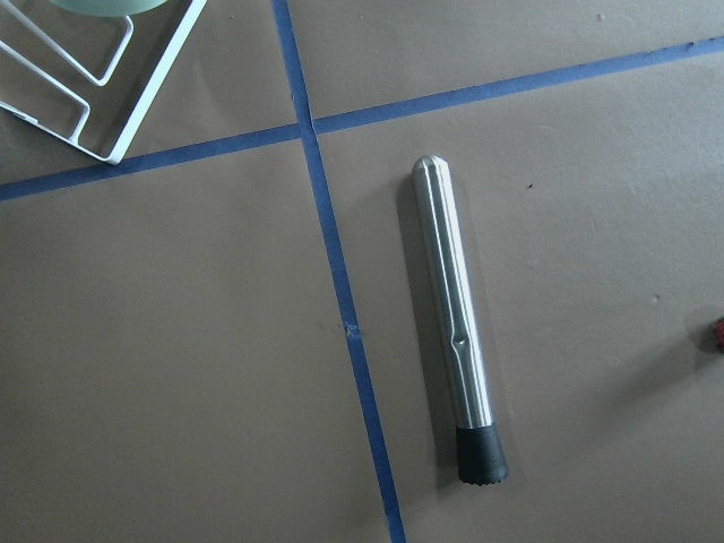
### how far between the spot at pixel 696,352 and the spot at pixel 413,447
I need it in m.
0.204

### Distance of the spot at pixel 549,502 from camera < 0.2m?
no

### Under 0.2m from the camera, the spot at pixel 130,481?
no

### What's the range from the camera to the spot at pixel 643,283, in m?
0.355

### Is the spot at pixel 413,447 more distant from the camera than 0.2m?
yes

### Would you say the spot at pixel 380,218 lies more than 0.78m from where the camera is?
no

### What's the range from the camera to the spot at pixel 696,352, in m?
0.358

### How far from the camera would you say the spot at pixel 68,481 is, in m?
0.337

